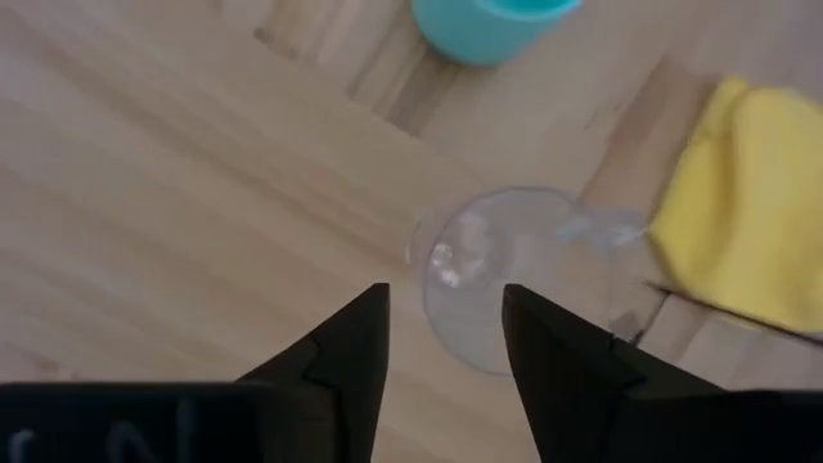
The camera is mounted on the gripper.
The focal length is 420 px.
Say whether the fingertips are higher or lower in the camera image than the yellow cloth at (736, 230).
lower
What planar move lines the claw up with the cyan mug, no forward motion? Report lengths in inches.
0.9 in right, then 3.1 in up
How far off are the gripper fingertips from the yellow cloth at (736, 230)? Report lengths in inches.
10.3 in
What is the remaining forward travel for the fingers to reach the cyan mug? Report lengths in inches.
5.0 in
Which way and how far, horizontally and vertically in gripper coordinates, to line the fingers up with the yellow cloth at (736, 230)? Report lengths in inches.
8.0 in right, then 1.4 in down
